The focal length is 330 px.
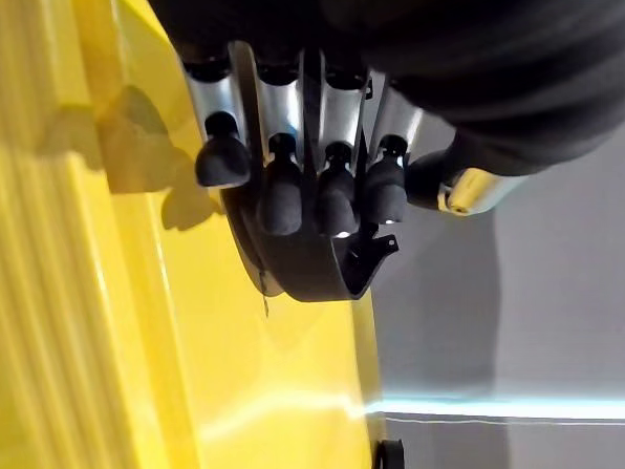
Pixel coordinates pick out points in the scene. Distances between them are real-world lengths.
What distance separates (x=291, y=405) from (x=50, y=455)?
0.121 metres

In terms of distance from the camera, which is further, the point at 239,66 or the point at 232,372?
the point at 232,372

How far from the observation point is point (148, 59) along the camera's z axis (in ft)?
0.384

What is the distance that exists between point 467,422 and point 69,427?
2.954 ft

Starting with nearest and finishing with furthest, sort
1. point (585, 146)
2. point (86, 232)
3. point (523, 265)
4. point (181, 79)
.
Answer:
point (585, 146)
point (86, 232)
point (181, 79)
point (523, 265)

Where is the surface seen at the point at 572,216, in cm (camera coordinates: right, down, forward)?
(53.6, -3.6, 67.6)

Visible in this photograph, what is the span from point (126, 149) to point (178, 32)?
0.045 metres

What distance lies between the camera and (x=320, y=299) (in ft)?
0.515

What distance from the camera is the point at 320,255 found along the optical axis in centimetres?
13.8

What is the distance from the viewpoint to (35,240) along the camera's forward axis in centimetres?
8.9

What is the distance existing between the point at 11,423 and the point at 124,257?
0.184 feet

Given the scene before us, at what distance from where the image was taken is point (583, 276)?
68.1cm

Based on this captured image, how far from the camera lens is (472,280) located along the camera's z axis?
0.720m

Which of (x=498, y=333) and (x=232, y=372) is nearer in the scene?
(x=232, y=372)

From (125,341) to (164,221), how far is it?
41mm

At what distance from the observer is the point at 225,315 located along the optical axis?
14.4cm

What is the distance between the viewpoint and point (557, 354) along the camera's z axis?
71.0 cm

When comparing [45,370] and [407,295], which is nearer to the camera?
[45,370]

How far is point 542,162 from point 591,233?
801 millimetres

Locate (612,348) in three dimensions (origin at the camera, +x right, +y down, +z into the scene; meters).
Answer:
(0.648, 0.247, 0.683)

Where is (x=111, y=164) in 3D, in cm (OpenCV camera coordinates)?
(-5.9, -2.1, 10.0)

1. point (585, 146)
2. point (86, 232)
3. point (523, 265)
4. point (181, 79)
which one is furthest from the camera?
point (523, 265)

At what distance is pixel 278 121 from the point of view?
0.101 meters
